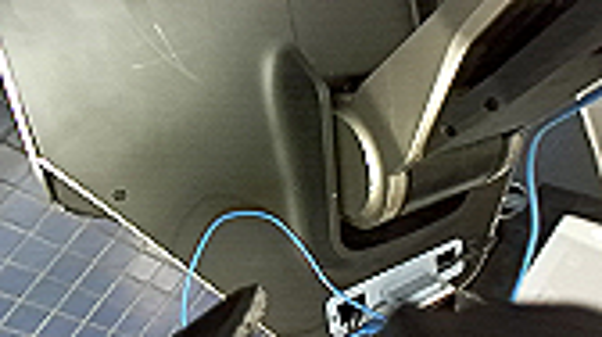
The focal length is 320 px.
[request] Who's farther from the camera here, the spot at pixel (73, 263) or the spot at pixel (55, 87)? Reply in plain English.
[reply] The spot at pixel (73, 263) is the farther one.
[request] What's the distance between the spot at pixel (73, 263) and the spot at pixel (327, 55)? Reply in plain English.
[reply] Best guess: 52.5 cm.
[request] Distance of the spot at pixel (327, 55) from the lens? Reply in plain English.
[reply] The spot at pixel (327, 55) sits about 34.6 cm away.
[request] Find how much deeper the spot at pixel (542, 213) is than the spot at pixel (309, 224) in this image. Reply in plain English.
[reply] 52.7 cm farther.
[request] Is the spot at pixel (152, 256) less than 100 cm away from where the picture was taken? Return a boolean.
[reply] true
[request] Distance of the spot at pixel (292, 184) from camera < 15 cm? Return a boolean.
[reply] false
